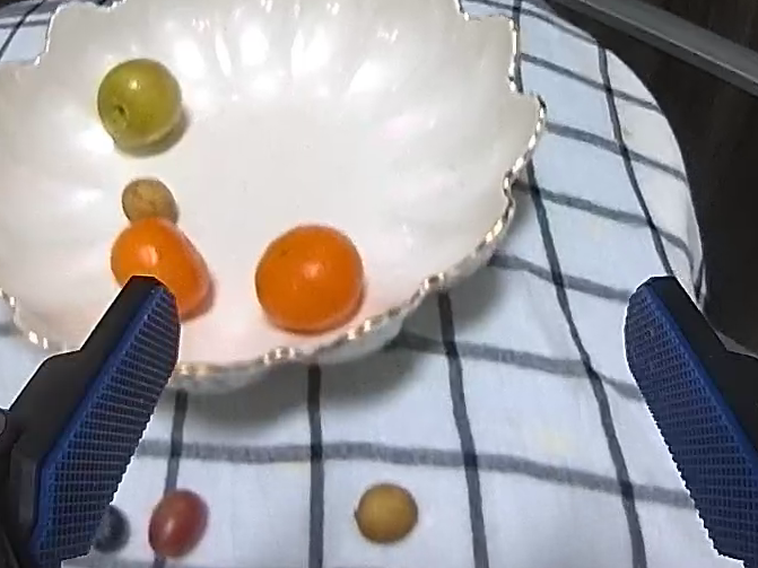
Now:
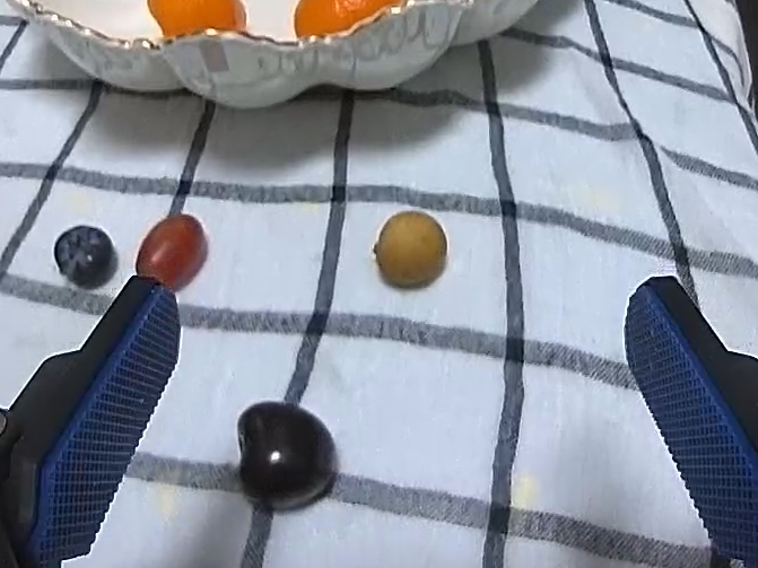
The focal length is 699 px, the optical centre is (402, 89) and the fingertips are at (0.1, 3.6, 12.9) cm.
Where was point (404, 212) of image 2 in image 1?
[378, 485]
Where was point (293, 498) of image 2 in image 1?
out of view
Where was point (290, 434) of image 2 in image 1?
out of view
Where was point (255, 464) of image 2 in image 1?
out of view
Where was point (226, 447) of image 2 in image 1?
out of view
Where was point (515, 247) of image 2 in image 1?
[478, 498]
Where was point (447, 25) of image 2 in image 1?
[406, 310]
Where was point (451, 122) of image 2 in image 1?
[413, 368]
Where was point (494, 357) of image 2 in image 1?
out of view
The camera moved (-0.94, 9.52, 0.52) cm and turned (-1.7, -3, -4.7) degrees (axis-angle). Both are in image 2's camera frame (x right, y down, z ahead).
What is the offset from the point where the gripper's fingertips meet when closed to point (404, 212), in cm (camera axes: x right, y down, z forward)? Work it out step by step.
Match in image 1: (378, 485)
Lens distortion: too large to triangulate
Depth by eye ≈ 21.8 cm
Right of the camera = (x - centre x) * depth / focal length = (404 - 402) * 21.8 / 699 = 0.1 cm
Down from the camera = (y - centre y) * depth / focal length = (212 - 89) * 21.8 / 699 = 3.8 cm
Offset = (right, down, depth) - fingertips = (0.1, 3.8, 21.8) - (0.1, 3.6, 12.9) = (0.0, 0.2, 8.9) cm
Would the fingertips close on that exact spot? no
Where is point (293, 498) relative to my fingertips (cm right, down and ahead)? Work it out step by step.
Match in image 1: out of view, so can't triangulate
Depth by eye ≈ 15.2 cm
Right of the camera ≈ -2.7 cm
Down from the camera ≈ 10.3 cm
Offset = (right, down, depth) - fingertips = (-2.7, 10.3, 15.2) - (0.1, 3.6, 12.9) = (-2.8, 6.7, 2.3) cm
Would the fingertips close on that exact spot? no
